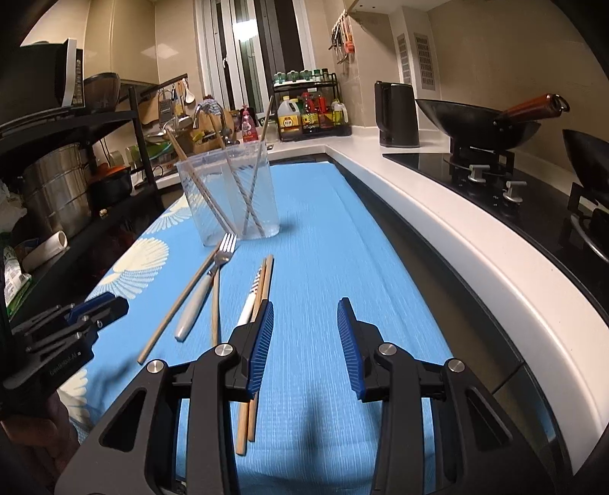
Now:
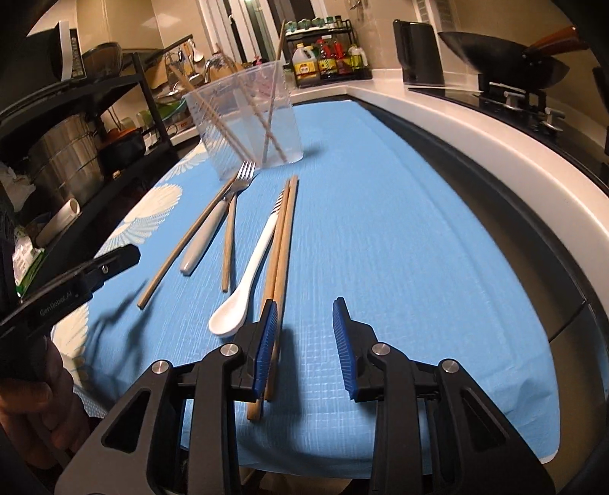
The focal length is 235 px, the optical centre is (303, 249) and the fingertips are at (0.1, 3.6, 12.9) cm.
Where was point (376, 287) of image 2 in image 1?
[330, 363]
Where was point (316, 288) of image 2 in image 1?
[285, 362]
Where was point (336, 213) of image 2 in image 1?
[303, 297]
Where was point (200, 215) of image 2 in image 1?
[188, 284]
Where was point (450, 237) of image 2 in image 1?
[395, 321]
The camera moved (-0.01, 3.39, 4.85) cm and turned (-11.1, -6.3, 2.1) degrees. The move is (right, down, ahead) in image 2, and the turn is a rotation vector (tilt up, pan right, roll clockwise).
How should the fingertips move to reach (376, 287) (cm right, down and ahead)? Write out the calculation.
Match in image 1: (330, 363)
Lens distortion: too large to triangulate
Estimated depth ≈ 13.9 cm
Right of the camera ≈ 4.5 cm
Down from the camera ≈ 2.3 cm
From the fingertips = (right, down, depth) − fingertips = (4.5, 2.3, 13.9) − (0.1, 3.6, 12.9) = (4.4, -1.3, 1.0) cm
Between the fingers? maybe
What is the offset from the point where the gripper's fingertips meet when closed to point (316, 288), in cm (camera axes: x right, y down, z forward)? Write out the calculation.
Match in image 1: (285, 362)
Lens distortion: too large to triangulate
Estimated depth ≈ 15.0 cm
Right of the camera = (x − centre x) × depth ÷ focal length = (316 − 303) × 15.0 ÷ 235 = 0.8 cm
Down from the camera = (y − centre y) × depth ÷ focal length = (288 − 249) × 15.0 ÷ 235 = 2.5 cm
From the fingertips = (right, down, depth) − fingertips = (0.8, 2.5, 15.0) − (0.1, 3.6, 12.9) = (0.7, -1.1, 2.1) cm
Between the fingers? no
